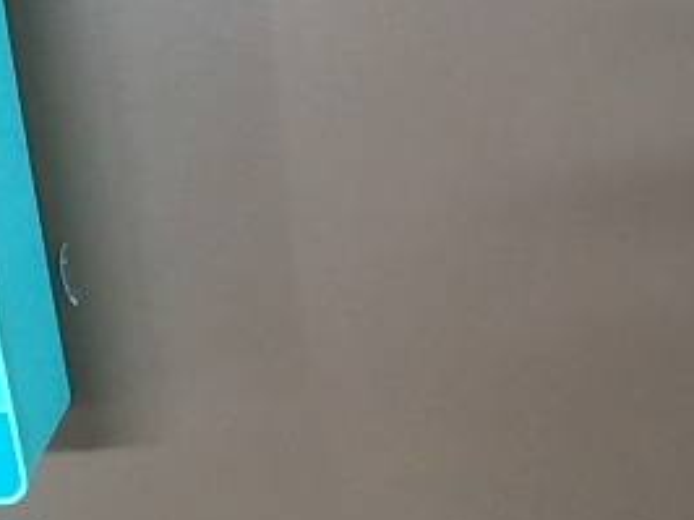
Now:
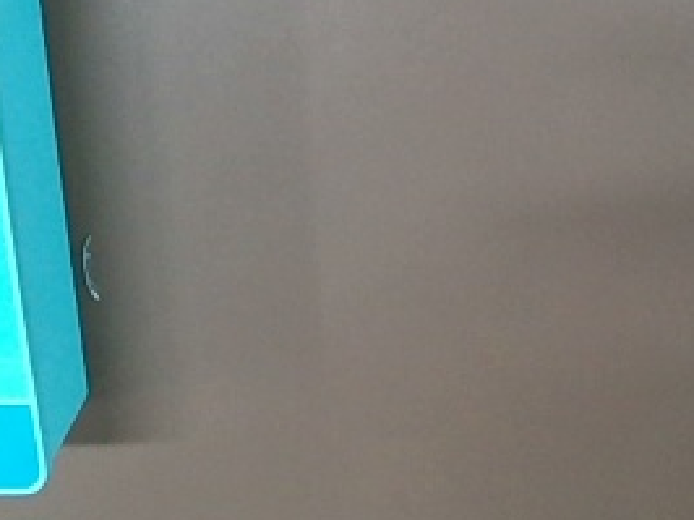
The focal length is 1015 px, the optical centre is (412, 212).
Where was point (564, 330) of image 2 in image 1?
[547, 320]
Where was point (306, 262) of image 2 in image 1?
[284, 260]
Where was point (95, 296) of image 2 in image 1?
[73, 302]
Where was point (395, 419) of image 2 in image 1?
[380, 415]
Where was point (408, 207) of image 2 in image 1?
[384, 202]
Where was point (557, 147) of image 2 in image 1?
[532, 136]
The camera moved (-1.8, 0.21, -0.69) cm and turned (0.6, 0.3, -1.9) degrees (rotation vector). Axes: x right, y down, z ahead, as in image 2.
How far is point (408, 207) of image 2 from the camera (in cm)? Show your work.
Match in image 1: (384, 202)
Lens distortion: small
Corrected for the turn = (384, 202) rotated by (-0.6, -0.3, 1.9) degrees = (379, 212)
Shift in x = 379 - 408 = -29 px
Pixels from centre = 379 - 412 = -33 px
Depth = (focal length · move right - pixels from centre · move ahead) / shift = (1015 · (-1.8) - (-33) · (-0.69)) / (-29) = (-1827 - 22.77) / (-29) = -1849.77 / (-29) = 63.8 cm
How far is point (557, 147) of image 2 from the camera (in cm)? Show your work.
Match in image 1: (532, 136)
Lens distortion: small
Corrected for the turn = (532, 136) rotated by (-0.6, -0.3, 1.9) degrees = (529, 151)
Shift in x = 529 - 557 = -28 px
Pixels from centre = 529 - 412 = 117 px
Depth = (focal length · move right - pixels from centre · move ahead) / shift = (1015 · (-1.8) - 117 · (-0.69)) / (-28) = (-1827 - (-80.73)) / (-28) = -1746.27 / (-28) = 62.4 cm
